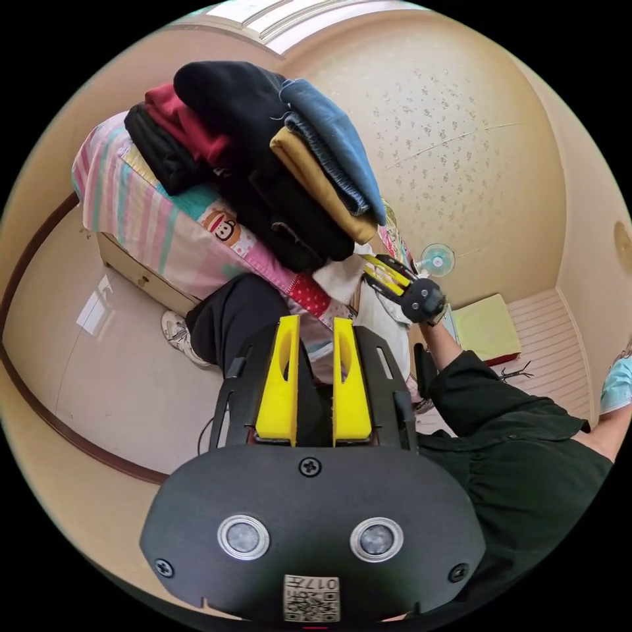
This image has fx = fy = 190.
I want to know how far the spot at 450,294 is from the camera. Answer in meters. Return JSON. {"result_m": 2.6}
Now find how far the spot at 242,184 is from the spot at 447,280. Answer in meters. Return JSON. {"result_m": 3.0}
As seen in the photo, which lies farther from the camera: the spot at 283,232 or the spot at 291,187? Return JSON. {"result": "spot at 283,232"}
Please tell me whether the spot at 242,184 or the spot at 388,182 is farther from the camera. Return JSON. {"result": "spot at 388,182"}
